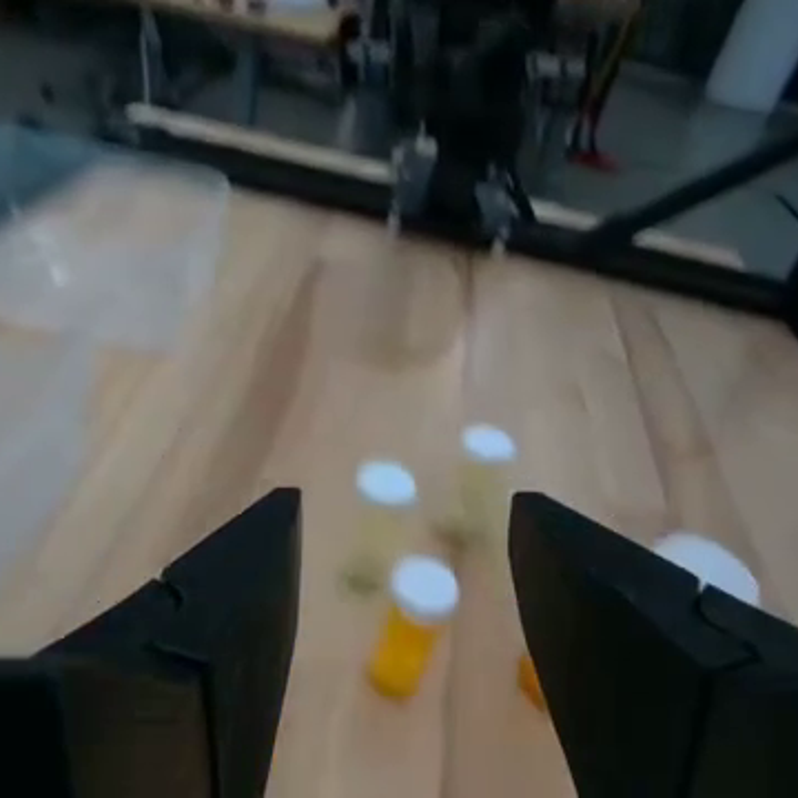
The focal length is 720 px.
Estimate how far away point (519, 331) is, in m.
0.60
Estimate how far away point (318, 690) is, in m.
0.31
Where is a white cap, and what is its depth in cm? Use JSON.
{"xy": [424, 579], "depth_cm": 28.5}
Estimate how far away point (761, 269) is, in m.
0.77
